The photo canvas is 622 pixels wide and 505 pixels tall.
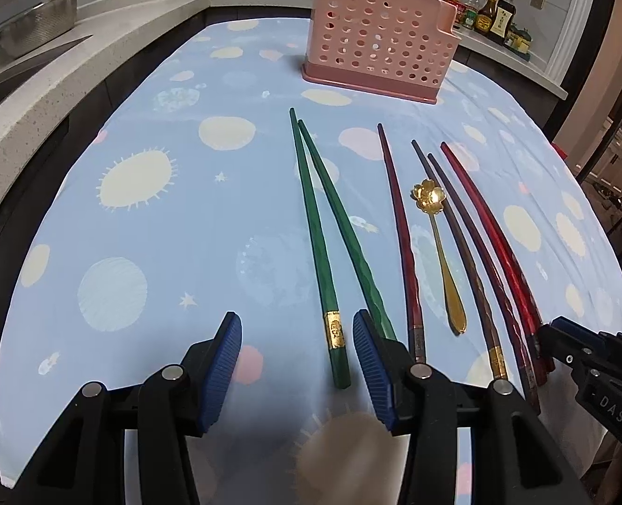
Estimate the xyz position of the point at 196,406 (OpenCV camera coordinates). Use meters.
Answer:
(-0.031, 0.043, 0.067)

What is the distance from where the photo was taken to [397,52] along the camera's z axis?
264mm

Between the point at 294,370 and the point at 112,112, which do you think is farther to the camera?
the point at 112,112

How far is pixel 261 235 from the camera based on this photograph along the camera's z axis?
0.561 ft

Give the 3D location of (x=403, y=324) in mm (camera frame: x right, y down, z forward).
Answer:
(52, 41, 152)

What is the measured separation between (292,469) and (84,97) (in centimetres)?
38.4

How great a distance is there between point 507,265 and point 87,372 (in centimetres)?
28.6

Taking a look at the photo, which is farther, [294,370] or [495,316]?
[495,316]

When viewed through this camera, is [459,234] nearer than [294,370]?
No

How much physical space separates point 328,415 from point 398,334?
2.27 inches

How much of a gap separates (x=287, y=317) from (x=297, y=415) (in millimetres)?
51

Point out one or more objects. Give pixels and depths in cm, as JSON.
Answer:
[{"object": "green chopstick", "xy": [316, 238], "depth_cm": 17.5}]

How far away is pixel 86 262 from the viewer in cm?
14.1

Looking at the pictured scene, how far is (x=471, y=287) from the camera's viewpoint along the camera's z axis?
6.79 inches

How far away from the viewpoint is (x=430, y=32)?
0.237m

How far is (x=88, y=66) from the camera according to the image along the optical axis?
0.647 feet

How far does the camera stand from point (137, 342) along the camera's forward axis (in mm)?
124

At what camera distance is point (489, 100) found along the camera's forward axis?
0.407 meters
